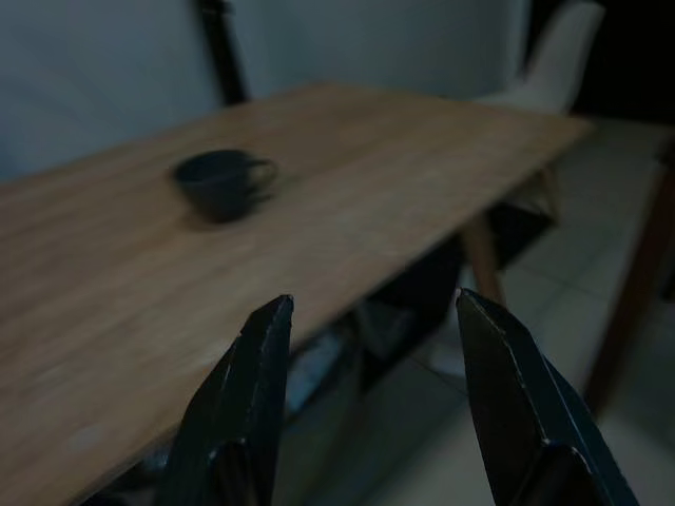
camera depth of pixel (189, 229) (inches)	18.1
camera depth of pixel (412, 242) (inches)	15.0
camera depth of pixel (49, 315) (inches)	14.3
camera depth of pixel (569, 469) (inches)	2.6
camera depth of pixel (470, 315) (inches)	4.1
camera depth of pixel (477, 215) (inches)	16.4
